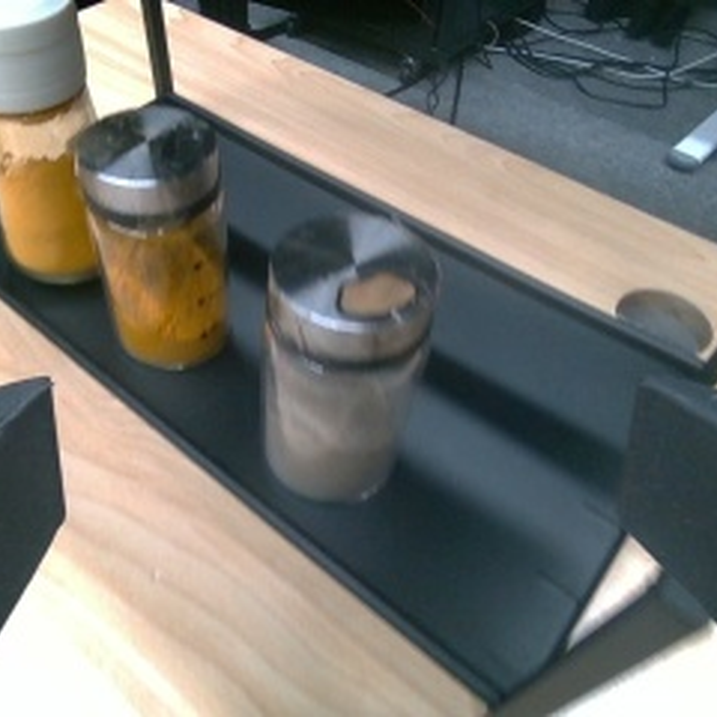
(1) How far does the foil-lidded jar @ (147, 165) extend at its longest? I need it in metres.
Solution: The estimate for the length of the foil-lidded jar @ (147, 165) is 0.118 m.
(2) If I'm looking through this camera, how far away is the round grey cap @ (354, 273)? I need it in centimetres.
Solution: From where the picture was taken, the round grey cap @ (354, 273) is about 21.2 cm away.
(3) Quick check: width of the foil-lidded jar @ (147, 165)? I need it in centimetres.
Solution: For the foil-lidded jar @ (147, 165), the width is 5.5 cm.
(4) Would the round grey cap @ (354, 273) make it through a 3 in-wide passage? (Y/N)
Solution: Y
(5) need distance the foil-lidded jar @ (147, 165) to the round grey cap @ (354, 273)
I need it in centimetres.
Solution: From the foil-lidded jar @ (147, 165) to the round grey cap @ (354, 273) it is 9.6 cm.
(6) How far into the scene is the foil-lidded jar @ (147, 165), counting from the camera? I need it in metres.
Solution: From the viewpoint of this photo, the foil-lidded jar @ (147, 165) is 0.249 m away.
